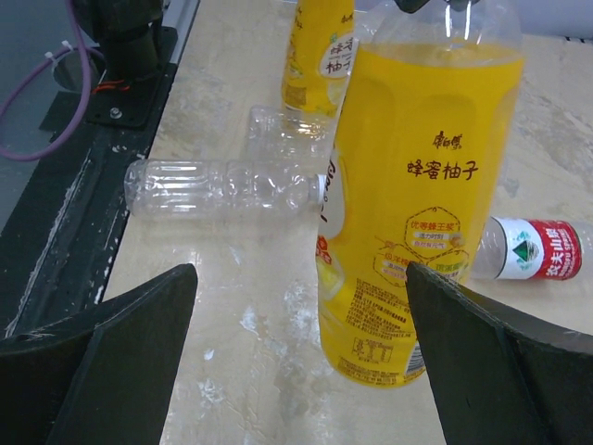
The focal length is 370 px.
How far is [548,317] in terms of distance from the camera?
1.250 ft

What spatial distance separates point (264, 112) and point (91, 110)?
0.224m

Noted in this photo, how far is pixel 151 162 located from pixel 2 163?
18.5 cm

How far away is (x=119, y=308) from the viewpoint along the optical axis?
0.096 metres

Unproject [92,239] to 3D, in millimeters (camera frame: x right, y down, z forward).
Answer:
(-215, 12, 367)

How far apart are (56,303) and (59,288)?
0.047 feet

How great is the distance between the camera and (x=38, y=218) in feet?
1.208

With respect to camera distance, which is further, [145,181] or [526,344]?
[145,181]

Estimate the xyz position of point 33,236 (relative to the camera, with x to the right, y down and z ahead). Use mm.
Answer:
(-268, 9, 358)

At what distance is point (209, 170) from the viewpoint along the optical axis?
0.360m

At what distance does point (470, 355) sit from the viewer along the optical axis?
9.4cm

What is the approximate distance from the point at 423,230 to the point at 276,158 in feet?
0.965

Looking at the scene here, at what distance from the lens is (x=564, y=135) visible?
0.525 meters

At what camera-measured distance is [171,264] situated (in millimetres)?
366

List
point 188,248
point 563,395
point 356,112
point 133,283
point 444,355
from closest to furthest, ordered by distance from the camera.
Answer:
1. point 563,395
2. point 444,355
3. point 356,112
4. point 133,283
5. point 188,248

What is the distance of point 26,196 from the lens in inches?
14.88

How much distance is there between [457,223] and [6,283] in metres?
0.391

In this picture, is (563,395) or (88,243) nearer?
(563,395)

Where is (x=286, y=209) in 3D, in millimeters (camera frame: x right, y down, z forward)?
(-18, -19, 387)

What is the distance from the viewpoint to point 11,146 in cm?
40.7

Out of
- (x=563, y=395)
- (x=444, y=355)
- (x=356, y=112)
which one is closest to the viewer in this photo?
(x=563, y=395)

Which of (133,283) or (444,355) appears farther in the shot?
(133,283)

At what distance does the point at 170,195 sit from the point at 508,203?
0.397m
